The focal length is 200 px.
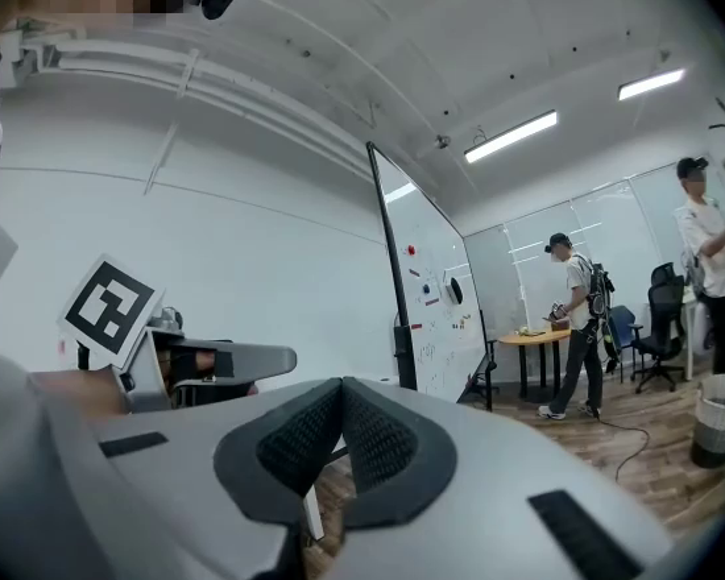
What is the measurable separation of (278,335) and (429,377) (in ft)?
3.903

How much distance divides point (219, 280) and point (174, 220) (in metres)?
0.536

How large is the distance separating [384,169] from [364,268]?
165.8 centimetres

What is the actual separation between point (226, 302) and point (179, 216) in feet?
2.294

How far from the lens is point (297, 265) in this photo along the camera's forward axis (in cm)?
160.3

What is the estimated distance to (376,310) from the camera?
2246 mm

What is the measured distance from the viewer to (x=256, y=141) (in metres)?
1.493

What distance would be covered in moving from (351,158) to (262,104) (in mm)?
962

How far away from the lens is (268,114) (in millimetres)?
1143

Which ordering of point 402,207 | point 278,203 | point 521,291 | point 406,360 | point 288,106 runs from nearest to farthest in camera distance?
1. point 406,360
2. point 402,207
3. point 288,106
4. point 278,203
5. point 521,291

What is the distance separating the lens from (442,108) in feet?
6.953

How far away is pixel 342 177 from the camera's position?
2295 mm

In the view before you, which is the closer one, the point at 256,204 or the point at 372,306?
the point at 256,204

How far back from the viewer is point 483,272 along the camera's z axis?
3053mm

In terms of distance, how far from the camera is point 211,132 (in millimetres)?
1177

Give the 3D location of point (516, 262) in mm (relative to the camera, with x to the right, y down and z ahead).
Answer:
(2381, -388, 2702)

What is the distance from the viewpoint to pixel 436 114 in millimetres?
2213

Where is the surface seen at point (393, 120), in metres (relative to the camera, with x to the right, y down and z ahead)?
(0.498, -2.402, 2.304)

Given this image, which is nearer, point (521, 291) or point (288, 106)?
point (288, 106)

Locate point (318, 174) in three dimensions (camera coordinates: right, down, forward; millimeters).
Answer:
(-479, -1300, 1997)

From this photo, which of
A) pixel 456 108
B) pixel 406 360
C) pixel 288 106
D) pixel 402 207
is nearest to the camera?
pixel 406 360

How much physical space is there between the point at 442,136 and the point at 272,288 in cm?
231.9
